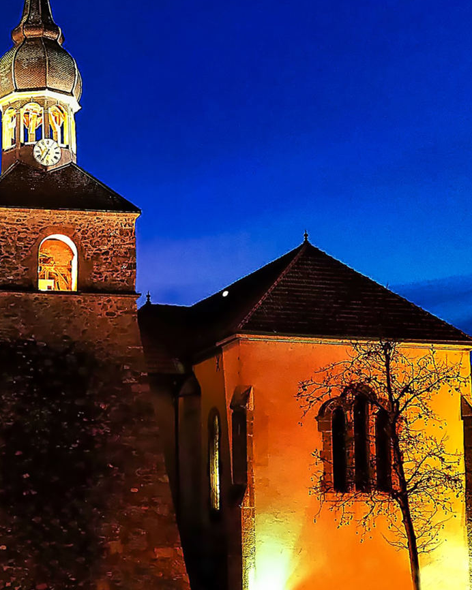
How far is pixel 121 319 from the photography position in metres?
33.3

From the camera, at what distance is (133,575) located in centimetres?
3017

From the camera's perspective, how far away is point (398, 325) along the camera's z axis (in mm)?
35856

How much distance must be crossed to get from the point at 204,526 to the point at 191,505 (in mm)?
1578

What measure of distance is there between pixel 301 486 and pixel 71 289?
905cm

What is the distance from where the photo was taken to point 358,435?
3455cm

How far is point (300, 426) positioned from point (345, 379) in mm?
2045

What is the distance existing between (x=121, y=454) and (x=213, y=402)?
16.1 feet

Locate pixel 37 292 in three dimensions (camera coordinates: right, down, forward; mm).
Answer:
(-5682, -68, 32723)

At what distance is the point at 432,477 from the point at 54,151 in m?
15.0

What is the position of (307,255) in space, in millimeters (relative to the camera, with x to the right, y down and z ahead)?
(2303, -1268, 36948)

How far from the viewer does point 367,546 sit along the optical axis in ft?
110

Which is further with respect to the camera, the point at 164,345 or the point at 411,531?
the point at 164,345

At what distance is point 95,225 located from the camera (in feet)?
111

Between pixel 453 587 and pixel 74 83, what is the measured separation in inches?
757

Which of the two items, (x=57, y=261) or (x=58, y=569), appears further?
(x=57, y=261)

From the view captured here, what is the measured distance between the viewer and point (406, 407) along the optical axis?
34767mm

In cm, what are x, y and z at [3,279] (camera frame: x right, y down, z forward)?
(-664, -44, 3261)

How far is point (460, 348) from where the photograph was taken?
3609 cm

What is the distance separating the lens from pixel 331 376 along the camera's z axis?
34306 millimetres
